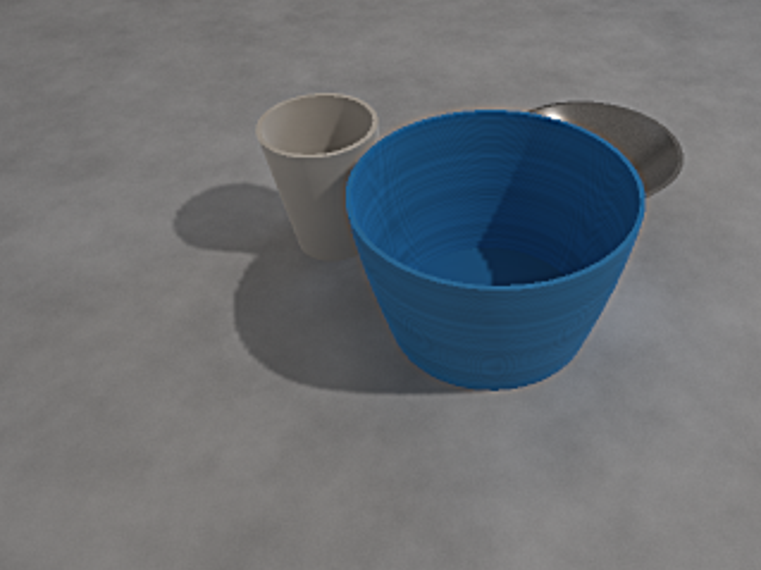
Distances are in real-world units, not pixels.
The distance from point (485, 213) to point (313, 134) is 12 centimeters.
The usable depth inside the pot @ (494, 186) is 9 centimeters.
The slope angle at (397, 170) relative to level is 82 deg.
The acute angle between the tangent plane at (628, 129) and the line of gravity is 45 deg.
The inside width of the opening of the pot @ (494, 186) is 14 centimeters.
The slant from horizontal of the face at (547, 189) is 80 deg.
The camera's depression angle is 43 deg.
